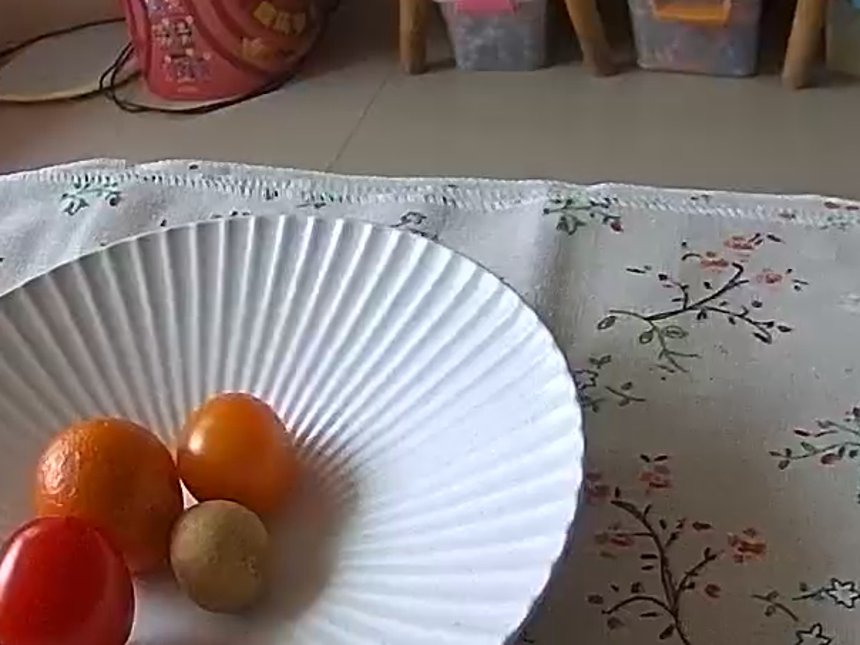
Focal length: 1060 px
Operator: Relative to the white ribbed plate located at column 419, row 387, is the light green fruit located at column 221, row 548 on the left or the right in the image?
Robot: Left.
Operator: Which direction in the image, down or up, should the white ribbed plate located at column 419, row 387 be moved toward the light green fruit located at column 221, row 548?
Robot: Down.
Operator: Is the width of the light green fruit located at column 221, row 548 smaller than 1cm?
Robot: Nope.
